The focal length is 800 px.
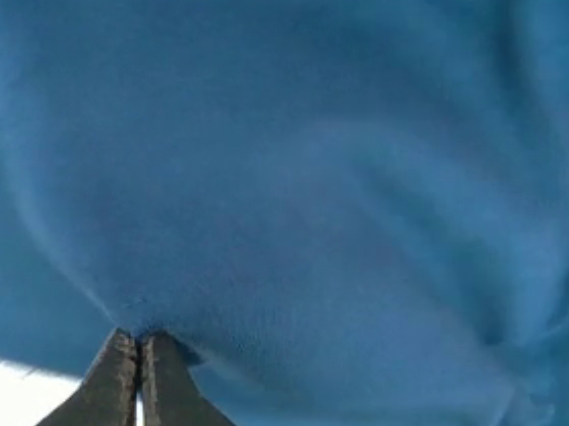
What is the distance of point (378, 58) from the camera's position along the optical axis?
20.7cm

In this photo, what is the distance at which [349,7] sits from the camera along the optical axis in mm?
205

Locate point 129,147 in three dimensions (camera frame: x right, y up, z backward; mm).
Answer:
(-40, 17, -202)

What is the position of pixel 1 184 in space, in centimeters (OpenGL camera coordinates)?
(-8.4, 0.9, -22.8)

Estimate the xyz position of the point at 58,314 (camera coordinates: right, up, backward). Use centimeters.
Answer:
(-7.1, -3.2, -24.4)

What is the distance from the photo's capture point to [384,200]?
0.21 meters

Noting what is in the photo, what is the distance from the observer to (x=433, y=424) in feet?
0.77

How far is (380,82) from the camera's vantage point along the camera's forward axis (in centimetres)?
20.7

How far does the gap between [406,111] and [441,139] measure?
11mm

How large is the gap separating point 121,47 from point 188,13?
0.02 meters

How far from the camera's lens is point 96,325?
0.24m

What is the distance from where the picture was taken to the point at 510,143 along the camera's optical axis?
212 millimetres

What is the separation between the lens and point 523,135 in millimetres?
212

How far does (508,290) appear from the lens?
22.2 cm
